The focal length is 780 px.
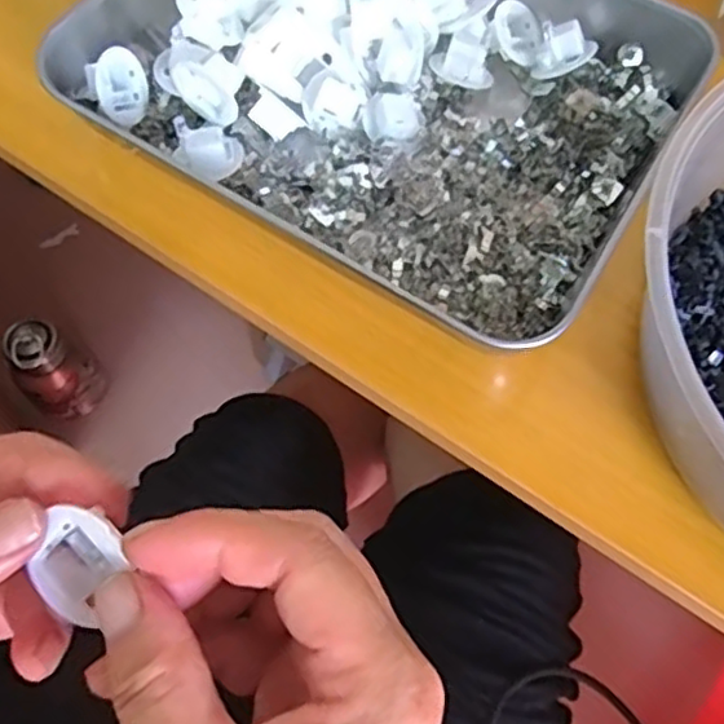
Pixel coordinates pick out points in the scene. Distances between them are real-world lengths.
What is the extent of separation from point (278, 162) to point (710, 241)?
19.5cm

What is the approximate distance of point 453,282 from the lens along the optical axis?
13.07 inches

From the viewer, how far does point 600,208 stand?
340mm

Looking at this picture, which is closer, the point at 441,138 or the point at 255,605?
the point at 255,605

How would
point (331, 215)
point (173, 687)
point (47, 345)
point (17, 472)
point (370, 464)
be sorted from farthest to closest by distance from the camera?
point (47, 345)
point (370, 464)
point (331, 215)
point (17, 472)
point (173, 687)

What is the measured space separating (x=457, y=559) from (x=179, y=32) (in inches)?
11.35

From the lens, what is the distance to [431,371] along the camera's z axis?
0.34 m

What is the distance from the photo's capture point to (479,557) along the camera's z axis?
16.00 inches

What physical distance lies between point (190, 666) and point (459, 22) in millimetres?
315

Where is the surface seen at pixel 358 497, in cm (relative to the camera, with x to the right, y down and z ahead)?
(-0.2, 10.5, 61.5)

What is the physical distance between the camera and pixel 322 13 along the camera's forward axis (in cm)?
36.2

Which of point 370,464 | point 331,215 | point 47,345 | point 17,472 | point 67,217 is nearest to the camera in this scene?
point 17,472

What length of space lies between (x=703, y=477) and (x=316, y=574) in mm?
181

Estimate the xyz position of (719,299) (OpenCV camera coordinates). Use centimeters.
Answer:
(14.8, -2.6, 31.6)

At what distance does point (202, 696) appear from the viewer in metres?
0.18

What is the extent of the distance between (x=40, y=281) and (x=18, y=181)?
124mm

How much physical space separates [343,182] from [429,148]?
4.5 cm

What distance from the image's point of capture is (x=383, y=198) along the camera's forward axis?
347 millimetres

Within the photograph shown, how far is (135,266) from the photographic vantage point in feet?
3.06

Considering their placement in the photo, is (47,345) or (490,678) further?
(47,345)

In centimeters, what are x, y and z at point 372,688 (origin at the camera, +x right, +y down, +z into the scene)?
(0.3, 7.0, 17.1)

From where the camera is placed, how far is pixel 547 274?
1.065 feet

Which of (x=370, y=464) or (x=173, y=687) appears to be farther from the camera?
(x=370, y=464)
